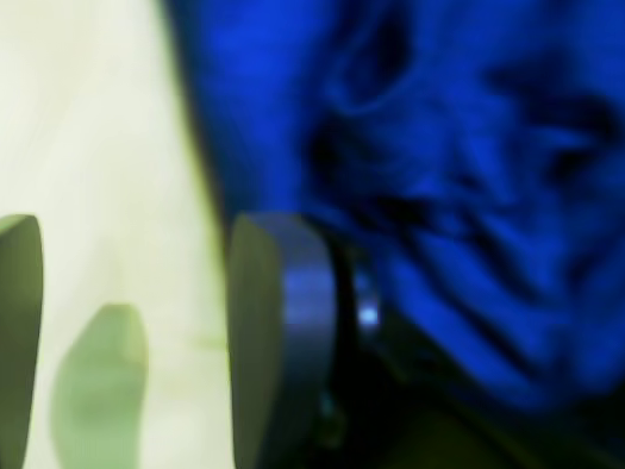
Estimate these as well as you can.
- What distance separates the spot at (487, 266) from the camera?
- 21.1 centimetres
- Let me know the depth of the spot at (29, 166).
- 15.3 centimetres
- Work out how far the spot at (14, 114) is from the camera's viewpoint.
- 15.1 centimetres
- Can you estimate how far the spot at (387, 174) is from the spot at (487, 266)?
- 4.4 centimetres
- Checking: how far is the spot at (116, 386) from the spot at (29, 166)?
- 6.2 centimetres
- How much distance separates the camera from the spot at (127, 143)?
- 17.0 centimetres
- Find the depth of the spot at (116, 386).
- 16.3 centimetres
